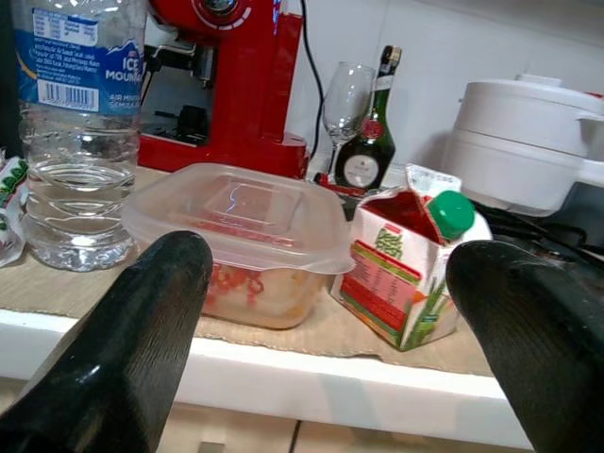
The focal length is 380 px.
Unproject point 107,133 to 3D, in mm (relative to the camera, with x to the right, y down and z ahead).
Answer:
(-110, -51, 216)

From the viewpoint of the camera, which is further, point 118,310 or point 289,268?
point 289,268

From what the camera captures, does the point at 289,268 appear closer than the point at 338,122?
Yes

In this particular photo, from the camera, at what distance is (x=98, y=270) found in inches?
9.69

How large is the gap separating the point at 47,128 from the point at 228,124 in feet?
1.018

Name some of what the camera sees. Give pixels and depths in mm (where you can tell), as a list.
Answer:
- juice carton (411,270): 228 mm
- clear food container (240,240)

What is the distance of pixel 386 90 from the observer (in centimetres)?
60.3

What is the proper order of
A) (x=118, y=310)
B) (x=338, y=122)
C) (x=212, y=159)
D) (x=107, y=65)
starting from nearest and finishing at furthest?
(x=118, y=310) → (x=107, y=65) → (x=212, y=159) → (x=338, y=122)

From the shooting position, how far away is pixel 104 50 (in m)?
0.194

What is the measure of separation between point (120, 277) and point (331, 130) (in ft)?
1.840

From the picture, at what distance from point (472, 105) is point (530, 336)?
56.9 centimetres

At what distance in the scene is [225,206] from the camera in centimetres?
25.3

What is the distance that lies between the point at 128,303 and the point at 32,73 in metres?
0.188

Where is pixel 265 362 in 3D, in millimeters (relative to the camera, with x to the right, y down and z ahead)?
(-20, 76, 207)

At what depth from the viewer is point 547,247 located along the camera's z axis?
44.9 centimetres

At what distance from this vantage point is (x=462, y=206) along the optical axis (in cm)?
23.5

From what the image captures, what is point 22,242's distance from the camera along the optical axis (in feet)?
0.774

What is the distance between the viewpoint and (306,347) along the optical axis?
0.727 ft
